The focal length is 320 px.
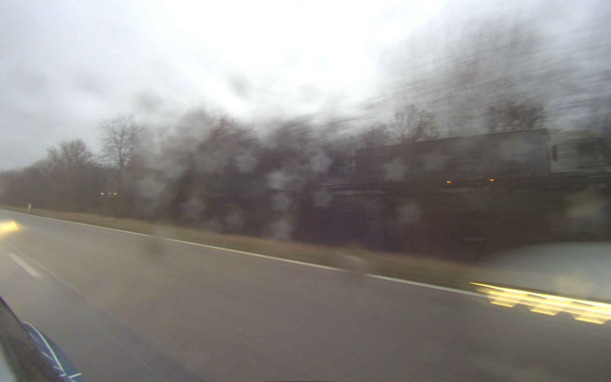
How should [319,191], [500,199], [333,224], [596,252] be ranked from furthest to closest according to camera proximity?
[319,191], [333,224], [500,199], [596,252]

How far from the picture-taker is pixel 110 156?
39.5 meters

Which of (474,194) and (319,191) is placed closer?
(474,194)

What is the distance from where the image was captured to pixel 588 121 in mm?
8369

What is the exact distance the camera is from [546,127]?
8088mm

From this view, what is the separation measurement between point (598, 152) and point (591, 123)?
116 cm

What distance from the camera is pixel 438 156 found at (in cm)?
938

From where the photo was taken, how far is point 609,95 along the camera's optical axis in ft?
29.1

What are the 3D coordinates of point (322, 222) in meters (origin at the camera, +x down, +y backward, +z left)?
(1.27, -12.49, -0.85)

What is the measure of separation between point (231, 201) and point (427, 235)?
386 inches

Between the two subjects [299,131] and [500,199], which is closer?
[500,199]

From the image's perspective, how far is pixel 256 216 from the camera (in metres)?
13.6

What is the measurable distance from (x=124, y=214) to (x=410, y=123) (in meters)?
22.8

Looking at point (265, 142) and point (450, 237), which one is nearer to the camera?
point (450, 237)

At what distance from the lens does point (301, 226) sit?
12.3 m

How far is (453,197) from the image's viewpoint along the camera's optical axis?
9073mm

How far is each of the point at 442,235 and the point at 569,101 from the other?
4.65 meters

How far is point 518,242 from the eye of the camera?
8.16 m

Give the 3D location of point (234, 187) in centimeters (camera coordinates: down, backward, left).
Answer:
(-13, -1541, 324)

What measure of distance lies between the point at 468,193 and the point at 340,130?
5001mm

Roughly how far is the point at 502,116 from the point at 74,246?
12991mm

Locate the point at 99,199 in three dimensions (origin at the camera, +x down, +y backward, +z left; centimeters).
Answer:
(90, -3247, 2060)

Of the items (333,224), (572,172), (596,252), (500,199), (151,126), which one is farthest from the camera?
(151,126)
